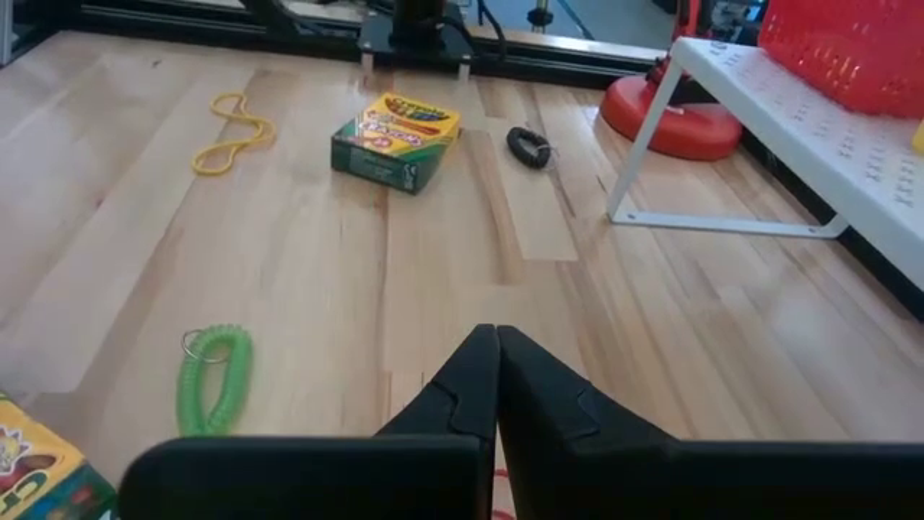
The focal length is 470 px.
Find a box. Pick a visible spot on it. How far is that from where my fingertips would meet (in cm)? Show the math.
Where the fingertips would meet: at (503, 343), depth ≈ 10.9 cm
Box: at (390, 145), depth ≈ 35.3 cm
Forward = object depth - fingertip depth = 35.3 - 10.9 = 24.4 cm
Right of the fingertips ≈ -6.2 cm
Down from the fingertips ≈ -10.8 cm
Distance = √(forward² + right² + down²) = √(24.4² + (-6.2)² + (-10.8)²) = 27.4 cm
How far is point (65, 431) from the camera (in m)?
0.20
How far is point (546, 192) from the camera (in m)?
0.39
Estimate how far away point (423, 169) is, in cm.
35.7
